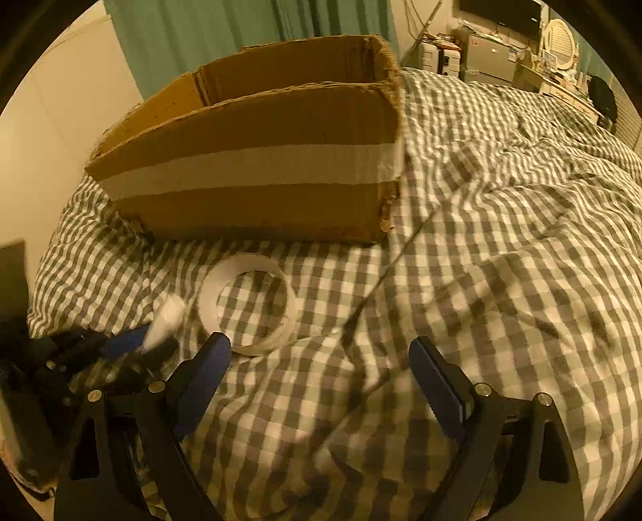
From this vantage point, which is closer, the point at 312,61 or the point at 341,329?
the point at 341,329

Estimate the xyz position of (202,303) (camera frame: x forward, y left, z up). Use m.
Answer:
(0.191, 0.099, -0.029)

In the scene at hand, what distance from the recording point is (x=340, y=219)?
0.19 metres

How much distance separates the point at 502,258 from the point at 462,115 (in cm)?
29.6

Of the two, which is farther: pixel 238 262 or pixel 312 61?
pixel 312 61

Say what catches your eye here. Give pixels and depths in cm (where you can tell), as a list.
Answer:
- tape ring [249,301]
- tube [164,320]: 16.0 cm
- grey-and-white checked bedspread [501,240]: 17.0 cm
- box [257,168]: 14.6 cm
- green curtain [240,31]

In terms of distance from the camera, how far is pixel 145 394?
61 mm

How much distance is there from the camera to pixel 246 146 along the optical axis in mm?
130

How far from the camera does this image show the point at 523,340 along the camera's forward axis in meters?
0.09

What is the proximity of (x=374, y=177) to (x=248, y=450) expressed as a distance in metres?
0.19

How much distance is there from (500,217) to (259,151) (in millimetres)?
207

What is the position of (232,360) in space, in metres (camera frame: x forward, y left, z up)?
(0.187, 0.073, -0.076)

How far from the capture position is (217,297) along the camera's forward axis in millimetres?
212

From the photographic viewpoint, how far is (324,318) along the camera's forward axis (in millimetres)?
194

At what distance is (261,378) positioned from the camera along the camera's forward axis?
16.5 centimetres

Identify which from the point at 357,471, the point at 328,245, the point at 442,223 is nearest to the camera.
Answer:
the point at 357,471

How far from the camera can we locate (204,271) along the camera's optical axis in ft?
0.76

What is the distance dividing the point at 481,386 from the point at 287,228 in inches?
7.06
